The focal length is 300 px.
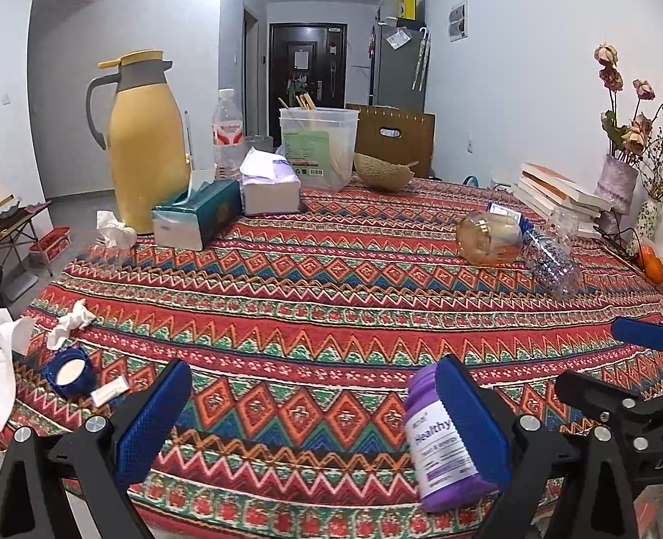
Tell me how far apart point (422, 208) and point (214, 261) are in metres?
0.420

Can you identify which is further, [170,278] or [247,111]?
[247,111]

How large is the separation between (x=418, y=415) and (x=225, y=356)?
17.3 cm

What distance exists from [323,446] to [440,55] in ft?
9.894

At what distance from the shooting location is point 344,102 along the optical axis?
13.910ft

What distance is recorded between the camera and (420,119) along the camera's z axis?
116.6cm

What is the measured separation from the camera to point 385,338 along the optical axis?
0.948 feet

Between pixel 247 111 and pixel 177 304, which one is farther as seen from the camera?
pixel 247 111

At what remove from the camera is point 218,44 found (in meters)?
1.979

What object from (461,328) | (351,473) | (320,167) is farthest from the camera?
(320,167)

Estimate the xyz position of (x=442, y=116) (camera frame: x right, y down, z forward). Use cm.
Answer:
(99.0, -133.4, 229.7)

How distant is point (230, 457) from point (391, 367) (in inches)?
6.15

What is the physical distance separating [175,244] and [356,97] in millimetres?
4660

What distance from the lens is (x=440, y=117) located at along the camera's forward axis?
235.6cm

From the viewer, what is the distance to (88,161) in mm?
2434

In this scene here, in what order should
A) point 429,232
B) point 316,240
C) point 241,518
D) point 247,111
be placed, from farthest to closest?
point 247,111, point 429,232, point 316,240, point 241,518

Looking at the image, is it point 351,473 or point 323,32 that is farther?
point 323,32

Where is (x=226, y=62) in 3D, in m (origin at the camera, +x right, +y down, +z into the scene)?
(-0.961, -1.994, 2.283)

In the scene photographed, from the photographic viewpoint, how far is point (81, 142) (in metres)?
2.292

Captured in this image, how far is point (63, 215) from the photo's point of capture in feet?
7.516

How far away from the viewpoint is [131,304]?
295 millimetres

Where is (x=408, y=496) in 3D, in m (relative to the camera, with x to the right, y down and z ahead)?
(0.055, 0.152, 0.159)

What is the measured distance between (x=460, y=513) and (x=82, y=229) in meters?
3.034
